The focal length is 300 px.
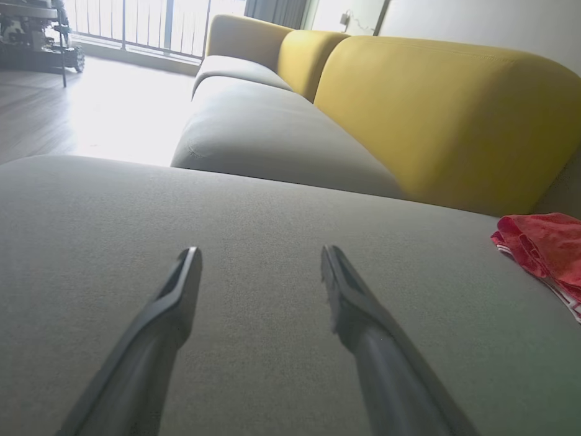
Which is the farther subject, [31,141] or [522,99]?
[31,141]

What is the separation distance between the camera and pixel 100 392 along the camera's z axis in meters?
0.052

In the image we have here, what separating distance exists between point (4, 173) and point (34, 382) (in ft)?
1.082

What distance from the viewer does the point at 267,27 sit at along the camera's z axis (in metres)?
2.653

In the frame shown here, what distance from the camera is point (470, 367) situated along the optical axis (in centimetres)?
26.5

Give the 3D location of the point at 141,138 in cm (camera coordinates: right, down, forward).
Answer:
(-80.4, -43.4, 158.2)

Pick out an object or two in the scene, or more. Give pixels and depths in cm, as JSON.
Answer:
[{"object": "floor", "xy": [110, 110], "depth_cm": 184.2}]

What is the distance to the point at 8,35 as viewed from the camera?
7.075 feet

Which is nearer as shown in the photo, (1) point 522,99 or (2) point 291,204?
(2) point 291,204

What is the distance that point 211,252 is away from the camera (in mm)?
296

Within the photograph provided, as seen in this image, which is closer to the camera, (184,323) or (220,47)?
(184,323)

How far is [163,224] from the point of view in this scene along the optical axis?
0.315 meters

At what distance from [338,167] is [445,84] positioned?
0.343 meters

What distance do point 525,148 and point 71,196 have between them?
0.890 metres

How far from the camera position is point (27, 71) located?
212.5 cm

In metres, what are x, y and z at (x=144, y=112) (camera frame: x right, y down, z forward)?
(-0.964, -0.703, 1.949)

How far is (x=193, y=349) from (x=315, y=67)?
1.852 metres

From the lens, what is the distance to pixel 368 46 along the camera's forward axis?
1258mm
